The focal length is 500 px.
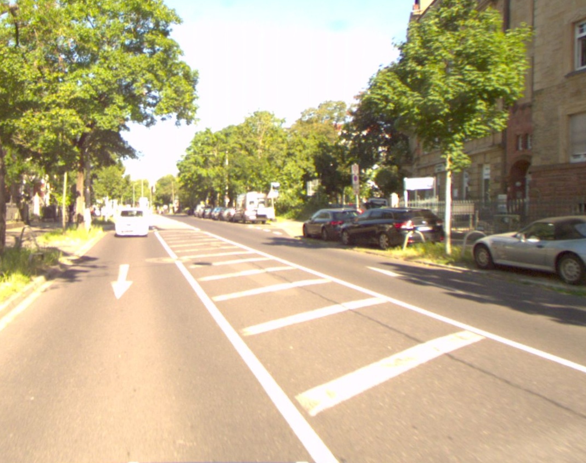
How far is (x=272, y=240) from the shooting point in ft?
92.4

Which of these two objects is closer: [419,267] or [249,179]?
[419,267]

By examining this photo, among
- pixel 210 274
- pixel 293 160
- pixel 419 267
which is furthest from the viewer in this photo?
pixel 293 160

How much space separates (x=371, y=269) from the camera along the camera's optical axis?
16.5 meters

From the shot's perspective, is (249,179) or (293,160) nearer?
(249,179)

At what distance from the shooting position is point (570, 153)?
79.3ft

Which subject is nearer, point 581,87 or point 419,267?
point 419,267

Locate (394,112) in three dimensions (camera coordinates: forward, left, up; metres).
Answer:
(15.75, -2.57, 3.40)

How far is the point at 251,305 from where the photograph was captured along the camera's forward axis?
9.09 metres

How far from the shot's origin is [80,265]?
13.3 metres

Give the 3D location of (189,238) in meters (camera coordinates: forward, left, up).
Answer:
(26.74, 5.71, -0.40)

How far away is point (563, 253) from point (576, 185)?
13019mm

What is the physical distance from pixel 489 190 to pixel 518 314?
2417 centimetres

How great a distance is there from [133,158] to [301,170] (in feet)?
110

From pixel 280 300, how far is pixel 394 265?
8434 mm

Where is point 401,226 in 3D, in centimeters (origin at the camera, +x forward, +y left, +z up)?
(1890, -324, 21)

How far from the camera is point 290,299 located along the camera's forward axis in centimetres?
972

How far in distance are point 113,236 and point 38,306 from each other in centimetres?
1838

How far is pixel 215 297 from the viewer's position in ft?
31.3

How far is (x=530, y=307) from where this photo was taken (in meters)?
11.2

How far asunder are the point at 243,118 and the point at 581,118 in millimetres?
49308

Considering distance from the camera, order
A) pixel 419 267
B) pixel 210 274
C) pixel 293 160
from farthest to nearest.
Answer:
pixel 293 160 → pixel 419 267 → pixel 210 274

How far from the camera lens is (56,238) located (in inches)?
729
